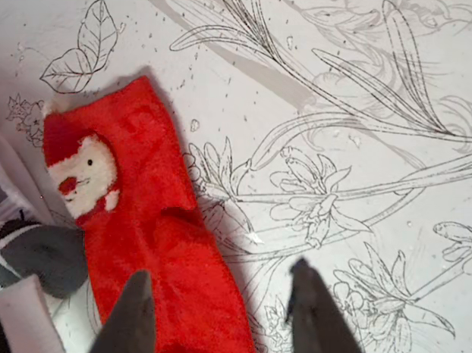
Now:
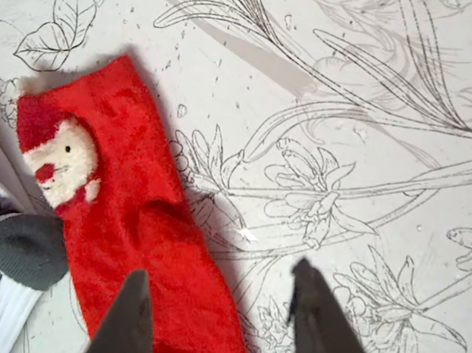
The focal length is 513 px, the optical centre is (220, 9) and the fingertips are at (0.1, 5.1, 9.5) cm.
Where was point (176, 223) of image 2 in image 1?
[190, 228]
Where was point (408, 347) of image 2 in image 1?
[402, 336]
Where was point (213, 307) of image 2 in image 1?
[224, 306]
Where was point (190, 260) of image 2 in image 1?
[203, 262]
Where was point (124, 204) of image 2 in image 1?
[141, 212]
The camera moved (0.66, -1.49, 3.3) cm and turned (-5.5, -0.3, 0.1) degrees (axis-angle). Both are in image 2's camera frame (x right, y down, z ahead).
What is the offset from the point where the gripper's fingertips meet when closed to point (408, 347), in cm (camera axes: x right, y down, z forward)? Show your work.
Match in image 1: (402, 336)
Lens distortion: small
Without the rotation = (402, 336) rotated by (5.5, 0.3, -0.1) degrees = (396, 271)
Parallax in y = 271 - 347 = -76 px
Pixels from centre = 271 - 9 = 262 px
Depth = (focal length * move down - pixels from centre * move ahead) / parallax = (513 * (-1.49) - 262 * 3.3) / (-76) = (-764.37 - 864.6) / (-76) = -1628.97 / (-76) = 21.4 cm
Right of the camera ≈ 7.9 cm
Down from the camera ≈ 13.2 cm
Offset = (right, down, depth) - fingertips = (7.9, 13.2, 21.4) - (0.1, 5.1, 9.5) = (7.8, 8.1, 11.9) cm
Between the fingers? no
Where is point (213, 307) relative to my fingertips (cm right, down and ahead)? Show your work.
Match in image 1: (224, 306)
Lens distortion: small
Without the rotation = (224, 306) rotated by (5.5, 0.3, -0.1) degrees = (227, 244)
Parallax in y = 244 - 307 = -63 px
Pixels from centre = 244 - 9 = 235 px
Depth = (focal length * move down - pixels from centre * move ahead) / parallax = (513 * (-1.49) - 235 * 3.3) / (-63) = (-764.37 - 775.5) / (-63) = -1539.87 / (-63) = 24.4 cm
Right of the camera ≈ -0.3 cm
Down from the camera ≈ 13.2 cm
Offset = (right, down, depth) - fingertips = (-0.3, 13.2, 24.4) - (0.1, 5.1, 9.5) = (-0.4, 8.1, 14.9) cm
Between the fingers? no
